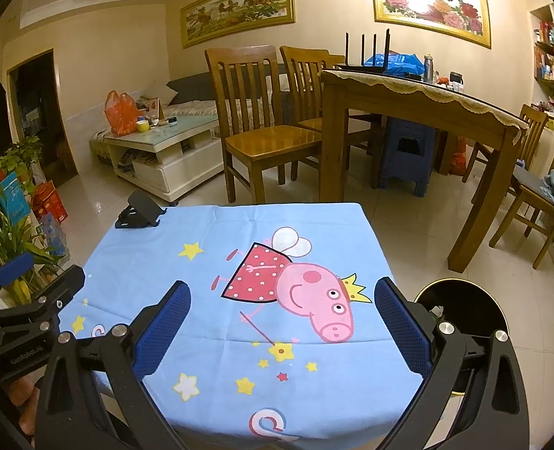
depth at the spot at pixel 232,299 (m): 0.332
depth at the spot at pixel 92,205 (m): 1.535
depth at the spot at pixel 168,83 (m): 2.815
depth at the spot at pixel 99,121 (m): 2.260
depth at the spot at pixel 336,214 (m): 0.489
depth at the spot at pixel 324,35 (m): 1.693
